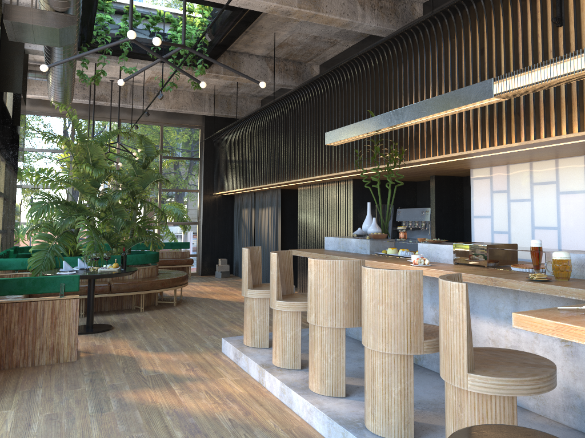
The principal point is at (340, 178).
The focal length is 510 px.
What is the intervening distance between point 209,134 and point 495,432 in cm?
1202

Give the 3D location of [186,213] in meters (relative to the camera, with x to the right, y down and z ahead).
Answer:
(-3.87, 0.88, 12.72)

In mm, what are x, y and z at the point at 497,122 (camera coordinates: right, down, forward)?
(1390, -495, 4511)

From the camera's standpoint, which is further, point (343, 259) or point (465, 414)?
point (343, 259)

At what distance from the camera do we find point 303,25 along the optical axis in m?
7.95

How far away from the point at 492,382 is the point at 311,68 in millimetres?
8375

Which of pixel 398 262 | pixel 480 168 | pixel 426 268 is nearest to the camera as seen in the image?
pixel 426 268

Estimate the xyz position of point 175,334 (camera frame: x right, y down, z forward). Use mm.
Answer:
(-2026, 1913, 6208)

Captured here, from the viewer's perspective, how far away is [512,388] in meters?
2.22

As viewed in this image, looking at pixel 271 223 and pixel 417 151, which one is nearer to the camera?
pixel 417 151

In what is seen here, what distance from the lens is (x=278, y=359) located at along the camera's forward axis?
4337 millimetres

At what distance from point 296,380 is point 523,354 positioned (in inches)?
78.6

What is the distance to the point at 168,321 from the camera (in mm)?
6964

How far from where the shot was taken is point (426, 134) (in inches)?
212

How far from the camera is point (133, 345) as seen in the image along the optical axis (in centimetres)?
565

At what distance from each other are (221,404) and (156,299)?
4899mm

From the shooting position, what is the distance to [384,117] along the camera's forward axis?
5039mm

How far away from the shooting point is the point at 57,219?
760 cm

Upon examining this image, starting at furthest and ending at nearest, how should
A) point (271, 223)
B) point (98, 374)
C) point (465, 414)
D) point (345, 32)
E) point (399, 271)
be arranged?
1. point (271, 223)
2. point (345, 32)
3. point (98, 374)
4. point (399, 271)
5. point (465, 414)

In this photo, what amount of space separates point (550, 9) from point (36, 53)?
24.5ft

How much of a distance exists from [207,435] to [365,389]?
3.63ft

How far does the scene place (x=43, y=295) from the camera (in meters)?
6.99

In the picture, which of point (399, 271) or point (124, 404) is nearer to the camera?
point (399, 271)
